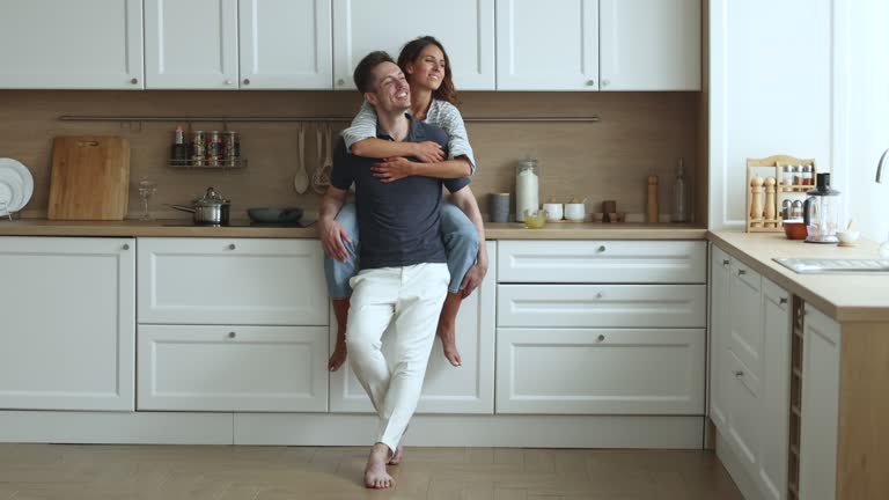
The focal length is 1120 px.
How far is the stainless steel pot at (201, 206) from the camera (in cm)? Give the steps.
Endpoints: (171, 206), (230, 209)
Actual size ≈ 23.2 cm
Size in pixels = √((230 − 171)² + (209 − 206)²) = 59 px
Depth = focal length × actual size ÷ size in pixels = 1120 × 23.2 ÷ 59 = 440.4 cm
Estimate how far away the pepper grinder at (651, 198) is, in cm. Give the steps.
Endpoints: (652, 174), (652, 223)
Actual size ≈ 20.4 cm
Size in pixels = 223 − 174 = 49 px
Depth = focal length × actual size ÷ size in pixels = 1120 × 20.4 ÷ 49 = 466.3 cm
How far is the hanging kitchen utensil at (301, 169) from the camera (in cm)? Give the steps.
Endpoints: (301, 124), (301, 194)
Actual size ≈ 29.9 cm
Size in pixels = 194 − 124 = 70 px
Depth = focal length × actual size ÷ size in pixels = 1120 × 29.9 ÷ 70 = 478.4 cm
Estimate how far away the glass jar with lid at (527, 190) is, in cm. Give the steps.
Endpoints: (523, 159), (523, 222)
Actual size ≈ 26.0 cm
Size in pixels = 222 − 159 = 63 px
Depth = focal length × actual size ÷ size in pixels = 1120 × 26.0 ÷ 63 = 462.2 cm
